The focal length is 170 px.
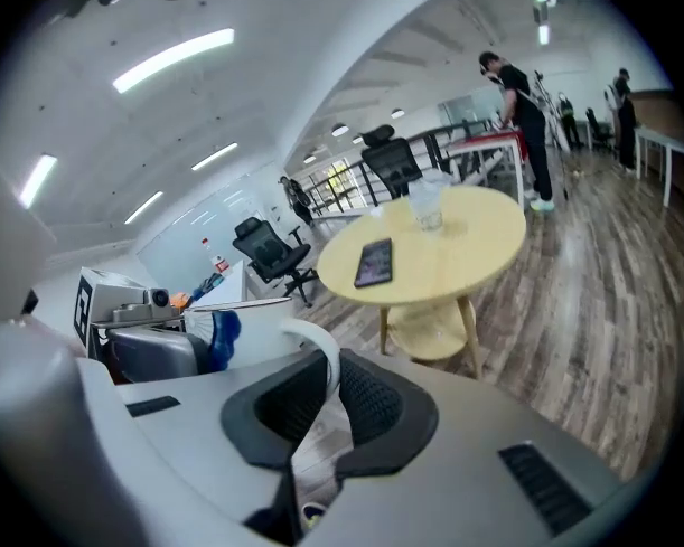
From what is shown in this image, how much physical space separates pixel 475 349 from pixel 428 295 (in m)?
0.488

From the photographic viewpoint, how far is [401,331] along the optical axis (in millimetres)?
690

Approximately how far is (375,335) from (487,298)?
0.753 m

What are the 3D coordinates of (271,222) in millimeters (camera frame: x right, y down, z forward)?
(-2235, -1629, 4958)

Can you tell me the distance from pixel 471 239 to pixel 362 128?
21.375 ft

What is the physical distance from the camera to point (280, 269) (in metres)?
1.522

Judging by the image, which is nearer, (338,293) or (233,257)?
(338,293)

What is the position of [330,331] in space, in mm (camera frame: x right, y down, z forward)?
(-85, 453, 1278)

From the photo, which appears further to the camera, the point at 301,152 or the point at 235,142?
the point at 301,152

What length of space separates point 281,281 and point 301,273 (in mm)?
437

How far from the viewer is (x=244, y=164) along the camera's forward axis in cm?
408.5

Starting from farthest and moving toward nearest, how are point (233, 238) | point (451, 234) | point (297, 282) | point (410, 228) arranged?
point (233, 238) > point (297, 282) > point (410, 228) > point (451, 234)

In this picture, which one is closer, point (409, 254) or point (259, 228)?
point (409, 254)

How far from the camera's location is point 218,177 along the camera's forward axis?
383.8 centimetres

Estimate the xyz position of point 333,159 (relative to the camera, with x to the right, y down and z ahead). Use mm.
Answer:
(-280, -3902, 5073)

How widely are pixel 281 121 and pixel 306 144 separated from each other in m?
1.644

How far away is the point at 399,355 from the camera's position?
2.904 ft

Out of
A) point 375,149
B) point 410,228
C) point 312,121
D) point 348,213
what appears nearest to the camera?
point 410,228

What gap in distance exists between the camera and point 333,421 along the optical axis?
0.723 metres

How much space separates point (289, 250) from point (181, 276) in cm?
466.0

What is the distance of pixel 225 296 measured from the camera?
54.9cm

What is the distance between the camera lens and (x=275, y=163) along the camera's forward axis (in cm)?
451.5

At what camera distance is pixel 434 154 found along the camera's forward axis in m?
1.571
